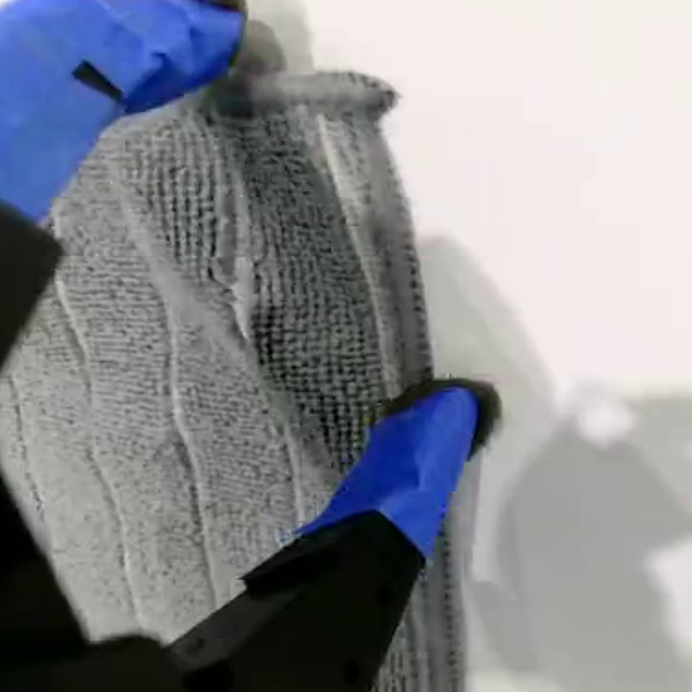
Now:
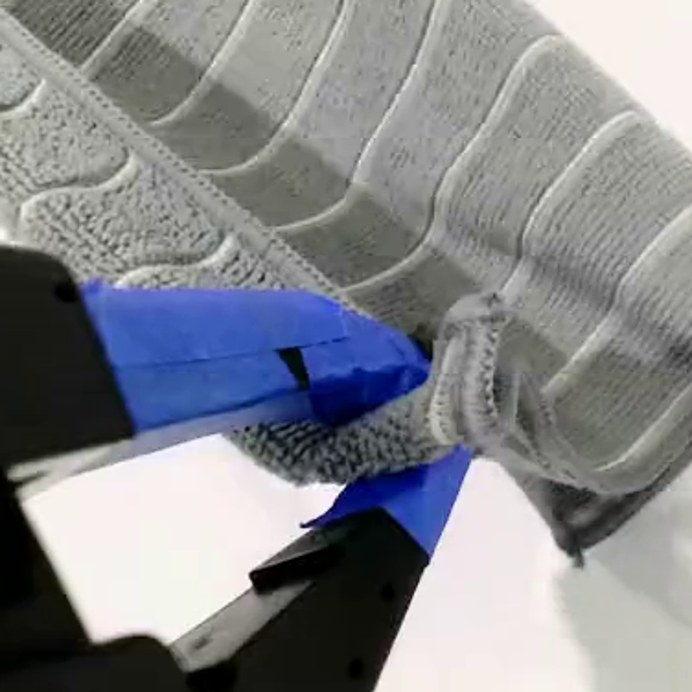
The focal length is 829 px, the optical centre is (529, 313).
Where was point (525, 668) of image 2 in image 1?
out of view
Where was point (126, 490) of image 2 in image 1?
out of view
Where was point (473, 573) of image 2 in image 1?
out of view
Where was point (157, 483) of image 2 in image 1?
out of view
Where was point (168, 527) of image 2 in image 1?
out of view
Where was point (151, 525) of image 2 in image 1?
out of view
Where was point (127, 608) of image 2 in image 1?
out of view
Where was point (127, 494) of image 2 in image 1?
out of view
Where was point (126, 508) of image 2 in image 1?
out of view
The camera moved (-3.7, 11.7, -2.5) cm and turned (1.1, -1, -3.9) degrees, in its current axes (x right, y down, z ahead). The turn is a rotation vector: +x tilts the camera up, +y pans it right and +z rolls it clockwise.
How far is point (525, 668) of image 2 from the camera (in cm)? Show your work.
Match in image 1: out of view, so can't triangulate
Depth ≈ 21.3 cm
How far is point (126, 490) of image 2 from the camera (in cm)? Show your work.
Match in image 1: out of view, so can't triangulate
Depth ≈ 29.3 cm
